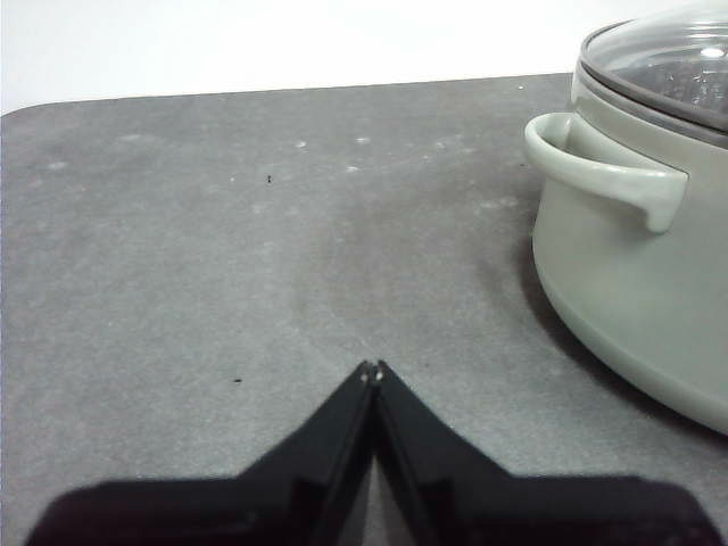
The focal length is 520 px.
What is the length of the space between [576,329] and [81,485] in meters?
0.241

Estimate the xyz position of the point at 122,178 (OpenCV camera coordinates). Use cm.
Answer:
(-23.1, -8.8, 47.9)

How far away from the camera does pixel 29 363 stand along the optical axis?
287mm

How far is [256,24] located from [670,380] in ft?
2.074

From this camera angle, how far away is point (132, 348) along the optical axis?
294 millimetres

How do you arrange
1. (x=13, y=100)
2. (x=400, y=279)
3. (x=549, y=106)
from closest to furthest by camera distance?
(x=400, y=279), (x=549, y=106), (x=13, y=100)

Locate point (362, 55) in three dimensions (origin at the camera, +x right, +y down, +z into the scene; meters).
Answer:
(-0.014, -0.295, 0.700)

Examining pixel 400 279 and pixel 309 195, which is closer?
pixel 400 279

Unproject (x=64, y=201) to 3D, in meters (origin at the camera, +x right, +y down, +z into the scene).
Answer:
(-0.263, -0.061, 0.442)

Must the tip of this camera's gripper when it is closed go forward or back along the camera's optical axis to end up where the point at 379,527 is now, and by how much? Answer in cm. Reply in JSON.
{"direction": "forward", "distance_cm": 7.7}

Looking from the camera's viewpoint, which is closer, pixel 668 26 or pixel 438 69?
pixel 668 26

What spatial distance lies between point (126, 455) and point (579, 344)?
23.9 cm

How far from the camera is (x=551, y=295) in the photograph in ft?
0.917

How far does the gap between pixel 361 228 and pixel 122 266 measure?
172mm

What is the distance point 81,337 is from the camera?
0.303 meters

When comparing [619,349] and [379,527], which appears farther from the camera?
[619,349]

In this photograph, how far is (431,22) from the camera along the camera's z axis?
0.688 metres

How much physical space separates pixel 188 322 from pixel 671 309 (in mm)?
254

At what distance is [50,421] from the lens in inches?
10.00

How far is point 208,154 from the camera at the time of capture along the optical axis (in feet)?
1.722

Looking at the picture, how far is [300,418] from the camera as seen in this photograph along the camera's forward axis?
0.253 meters

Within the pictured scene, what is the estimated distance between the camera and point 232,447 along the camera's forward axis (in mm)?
240

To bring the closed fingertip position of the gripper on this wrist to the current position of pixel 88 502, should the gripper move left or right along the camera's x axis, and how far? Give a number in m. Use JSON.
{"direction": "left", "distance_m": 0.030}

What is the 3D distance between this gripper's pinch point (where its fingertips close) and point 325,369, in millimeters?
150

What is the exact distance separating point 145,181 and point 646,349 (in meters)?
0.427

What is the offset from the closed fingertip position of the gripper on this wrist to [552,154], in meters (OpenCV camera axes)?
(0.070, -0.073, 0.068)

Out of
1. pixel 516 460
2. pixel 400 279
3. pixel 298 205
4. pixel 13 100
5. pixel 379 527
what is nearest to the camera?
pixel 379 527
